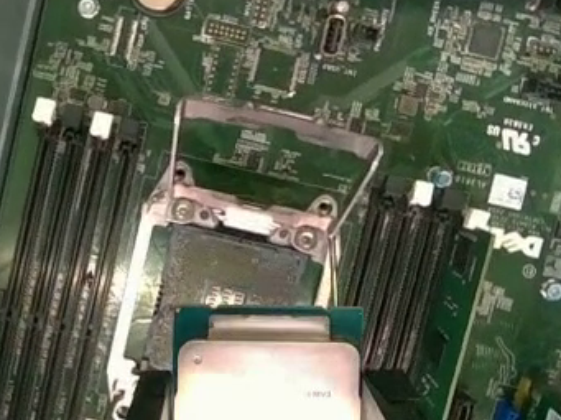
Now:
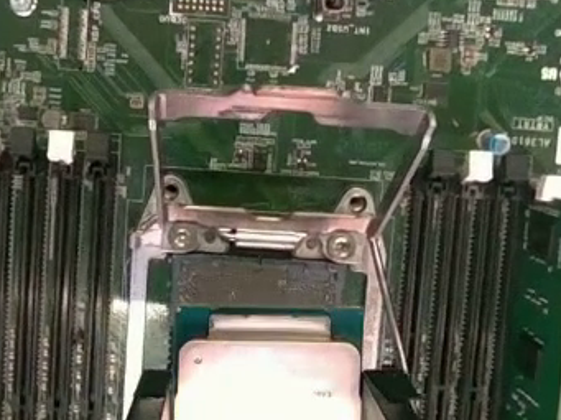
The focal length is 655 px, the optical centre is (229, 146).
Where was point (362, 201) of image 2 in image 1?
[329, 207]
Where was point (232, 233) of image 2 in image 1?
[222, 214]
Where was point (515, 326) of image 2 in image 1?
[432, 325]
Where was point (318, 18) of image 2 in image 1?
[317, 57]
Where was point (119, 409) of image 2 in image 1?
[110, 339]
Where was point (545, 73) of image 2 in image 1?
[490, 129]
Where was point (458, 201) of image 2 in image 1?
[404, 219]
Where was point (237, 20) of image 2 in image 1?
[253, 48]
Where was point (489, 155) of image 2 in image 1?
[430, 186]
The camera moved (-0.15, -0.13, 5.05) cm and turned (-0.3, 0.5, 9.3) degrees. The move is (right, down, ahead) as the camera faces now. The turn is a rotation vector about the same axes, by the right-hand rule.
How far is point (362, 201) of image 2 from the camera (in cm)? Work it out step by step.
Same point in image 1: (329, 207)
Lens distortion: small
Without the rotation = (329, 207) rotated by (0.3, -0.5, -9.3) degrees = (331, 187)
Disparity in x = 331 − 362 = -31 px
Pixels from centre = 331 − 229 = 102 px
Depth = (focal length × move right − pixels from centre × move ahead) / disparity = (655 × (-0.15) − 102 × 5.05) / (-31) = (-98.25 − 515.1) / (-31) = -613.35 / (-31) = 19.8 cm
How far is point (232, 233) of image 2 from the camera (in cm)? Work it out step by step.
Same point in image 1: (222, 214)
Lens distortion: small
Without the rotation = (222, 214) rotated by (0.3, -0.5, -9.3) degrees = (227, 211)
Disparity in y = 211 − 233 = -22 px
Pixels from centre = 211 − 146 = 65 px
Depth = (focal length × move down − pixels from centre × move ahead) / disparity = (655 × (-0.13) − 65 × 5.05) / (-22) = (-85.15 − 328.25) / (-22) = -413.4 / (-22) = 18.8 cm
